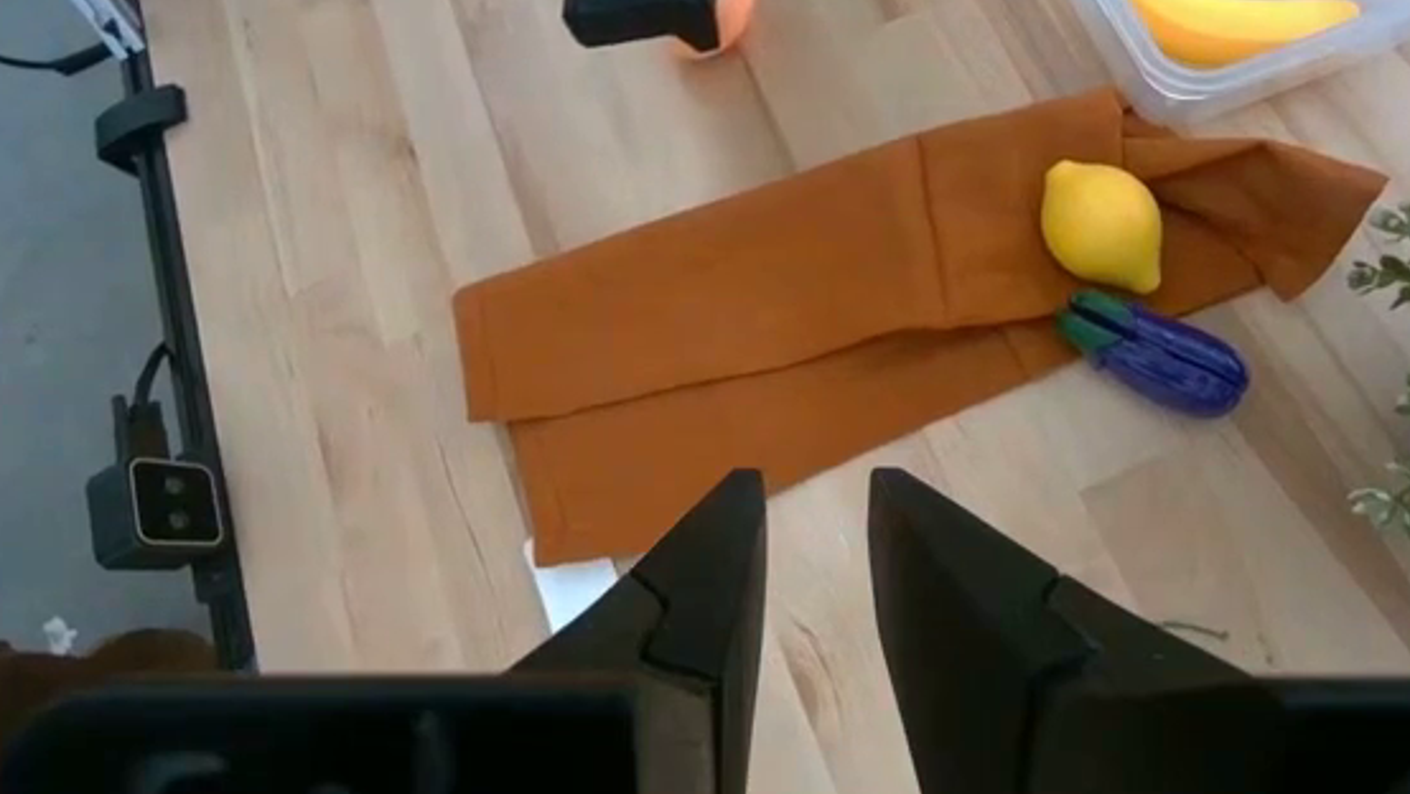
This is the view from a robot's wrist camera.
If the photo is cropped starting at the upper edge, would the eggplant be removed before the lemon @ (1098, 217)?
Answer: No.
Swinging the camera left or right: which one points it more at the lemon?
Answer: Right.
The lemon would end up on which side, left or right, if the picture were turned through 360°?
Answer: Right.
